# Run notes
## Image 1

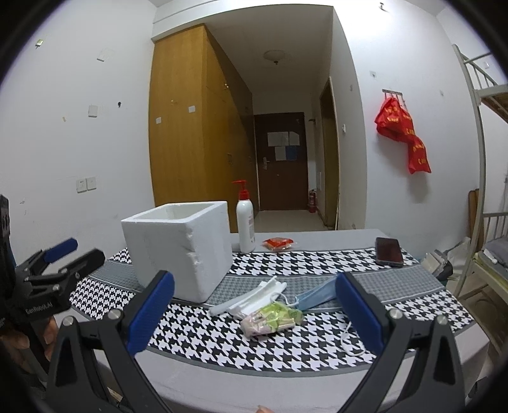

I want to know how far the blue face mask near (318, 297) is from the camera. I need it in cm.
29.8

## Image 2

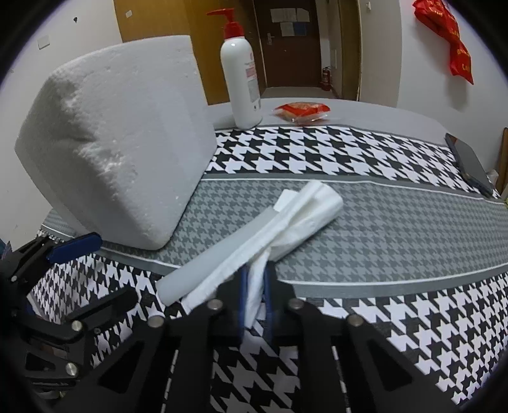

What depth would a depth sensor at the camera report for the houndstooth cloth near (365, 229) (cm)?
14.0

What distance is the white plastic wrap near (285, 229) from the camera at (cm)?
12.4

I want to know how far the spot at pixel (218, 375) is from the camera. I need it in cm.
8.9

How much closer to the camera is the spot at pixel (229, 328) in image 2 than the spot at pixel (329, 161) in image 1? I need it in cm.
260.9

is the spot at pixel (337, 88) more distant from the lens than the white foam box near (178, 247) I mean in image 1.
Yep

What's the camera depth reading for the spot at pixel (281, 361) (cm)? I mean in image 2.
9.1

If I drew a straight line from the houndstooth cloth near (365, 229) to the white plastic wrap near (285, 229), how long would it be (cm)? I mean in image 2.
7.1

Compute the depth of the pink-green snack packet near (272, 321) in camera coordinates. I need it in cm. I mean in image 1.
25.1

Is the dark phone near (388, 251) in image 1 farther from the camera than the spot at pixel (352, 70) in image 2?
Nope

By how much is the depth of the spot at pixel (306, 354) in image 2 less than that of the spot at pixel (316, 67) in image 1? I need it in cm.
224.6

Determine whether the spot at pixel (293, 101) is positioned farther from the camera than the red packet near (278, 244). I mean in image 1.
Yep

